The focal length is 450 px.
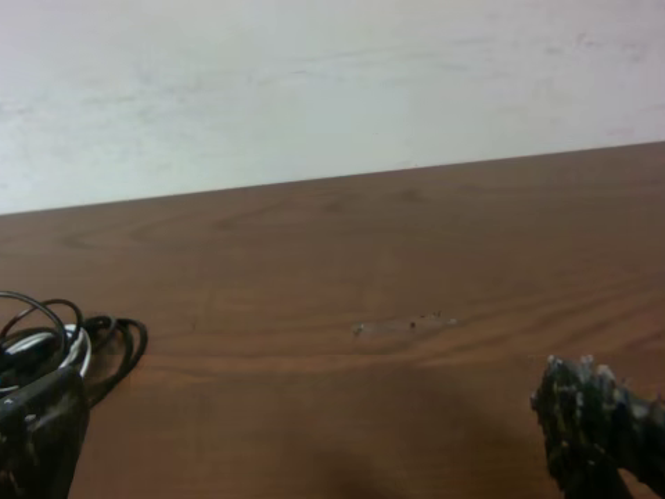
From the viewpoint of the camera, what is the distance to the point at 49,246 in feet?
1.746

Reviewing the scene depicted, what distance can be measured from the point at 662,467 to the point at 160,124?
24.13 inches

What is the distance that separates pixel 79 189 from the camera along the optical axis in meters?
0.619

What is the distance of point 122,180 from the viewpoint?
0.615 meters

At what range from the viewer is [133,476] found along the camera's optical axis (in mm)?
267

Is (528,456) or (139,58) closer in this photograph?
(528,456)

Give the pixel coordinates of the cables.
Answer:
(29,348)

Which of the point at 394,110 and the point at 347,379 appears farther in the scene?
the point at 394,110

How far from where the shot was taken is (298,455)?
27.1cm

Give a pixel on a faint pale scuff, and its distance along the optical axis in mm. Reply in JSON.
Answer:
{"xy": [406, 326], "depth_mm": 358}

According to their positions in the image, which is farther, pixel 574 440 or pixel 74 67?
pixel 74 67

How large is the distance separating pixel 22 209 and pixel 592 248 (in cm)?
72.7

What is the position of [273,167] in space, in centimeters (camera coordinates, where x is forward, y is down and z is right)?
(61.4, -11.3, -8.2)

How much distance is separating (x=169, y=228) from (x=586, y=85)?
54.5cm

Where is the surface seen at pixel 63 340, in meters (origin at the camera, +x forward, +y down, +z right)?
(0.340, 0.072, -0.213)

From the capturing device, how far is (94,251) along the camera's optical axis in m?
0.511

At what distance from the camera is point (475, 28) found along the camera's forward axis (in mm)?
537

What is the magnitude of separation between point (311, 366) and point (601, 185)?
15.95 inches

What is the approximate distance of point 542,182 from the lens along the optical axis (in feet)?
1.781
